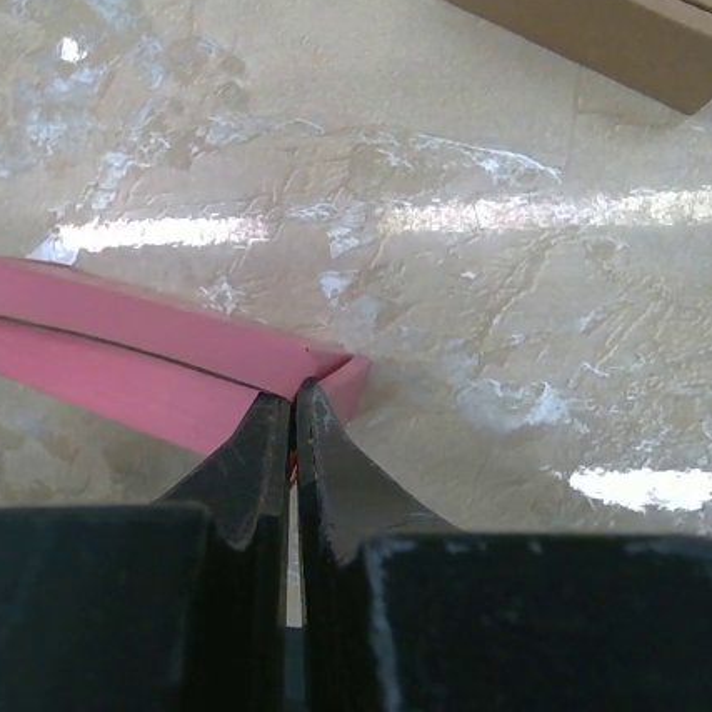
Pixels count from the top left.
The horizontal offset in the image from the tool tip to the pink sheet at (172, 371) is 3 cm left.
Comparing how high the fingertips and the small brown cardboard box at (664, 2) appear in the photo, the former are lower.
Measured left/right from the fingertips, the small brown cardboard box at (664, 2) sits 9 cm right.
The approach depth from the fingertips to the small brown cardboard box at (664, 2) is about 8 cm.
